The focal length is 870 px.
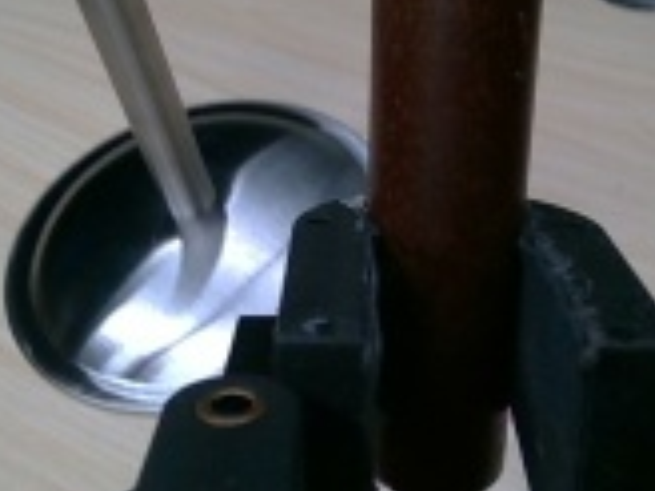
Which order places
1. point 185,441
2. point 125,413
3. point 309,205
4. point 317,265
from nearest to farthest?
1. point 185,441
2. point 317,265
3. point 125,413
4. point 309,205

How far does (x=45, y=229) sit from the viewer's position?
332 mm

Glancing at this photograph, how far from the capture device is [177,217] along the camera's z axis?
1.027 feet

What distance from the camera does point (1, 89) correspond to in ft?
1.326

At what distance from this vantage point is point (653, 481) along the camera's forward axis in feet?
0.243

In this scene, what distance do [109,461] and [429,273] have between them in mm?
210

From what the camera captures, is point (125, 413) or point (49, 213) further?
point (49, 213)

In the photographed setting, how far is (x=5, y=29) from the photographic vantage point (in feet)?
1.427

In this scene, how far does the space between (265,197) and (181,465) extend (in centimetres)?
26.5

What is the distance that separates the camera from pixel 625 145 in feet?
1.048

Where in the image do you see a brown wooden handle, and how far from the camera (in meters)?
[461,85], 0.083 meters

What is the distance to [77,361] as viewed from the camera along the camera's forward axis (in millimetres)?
299

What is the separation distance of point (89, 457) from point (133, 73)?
12.0 centimetres

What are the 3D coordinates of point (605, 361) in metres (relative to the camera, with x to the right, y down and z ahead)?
(0.023, 0.009, 0.071)

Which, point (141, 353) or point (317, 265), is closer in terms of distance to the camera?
point (317, 265)

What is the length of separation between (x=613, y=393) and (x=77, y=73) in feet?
1.213

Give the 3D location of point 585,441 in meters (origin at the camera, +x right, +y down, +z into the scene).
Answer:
(0.022, 0.016, 0.074)

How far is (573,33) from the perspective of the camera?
365 millimetres
